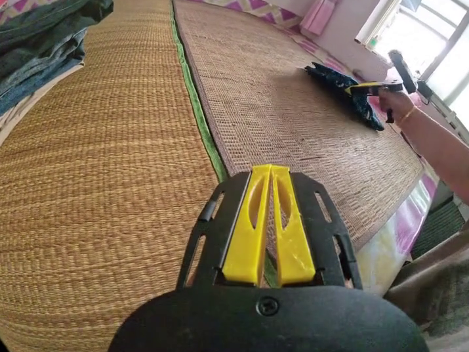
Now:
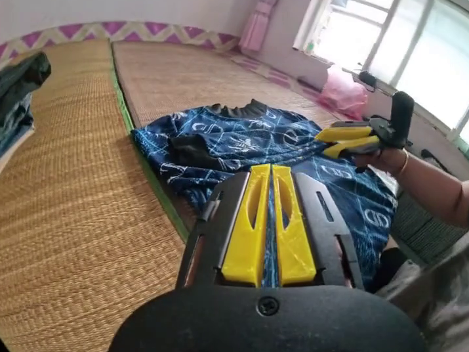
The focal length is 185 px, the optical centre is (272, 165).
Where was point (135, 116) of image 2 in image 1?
[195, 71]
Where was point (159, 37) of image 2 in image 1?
[221, 1]
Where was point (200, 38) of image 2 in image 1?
[262, 10]
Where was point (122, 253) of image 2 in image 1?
[162, 206]
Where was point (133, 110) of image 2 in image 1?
[193, 64]
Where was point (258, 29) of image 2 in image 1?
[322, 13]
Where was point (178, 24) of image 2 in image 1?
out of view
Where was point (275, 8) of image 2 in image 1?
out of view
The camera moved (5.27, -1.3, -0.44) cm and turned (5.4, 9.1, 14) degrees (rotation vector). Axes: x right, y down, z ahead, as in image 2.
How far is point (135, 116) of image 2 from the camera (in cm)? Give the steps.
Same point in image 1: (195, 71)
Lens distortion: too large to triangulate
Depth by eye ≈ 43.2 cm
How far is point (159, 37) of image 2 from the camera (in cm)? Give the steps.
Same point in image 1: (221, 1)
Lens distortion: too large to triangulate
Depth by eye ≈ 158.3 cm
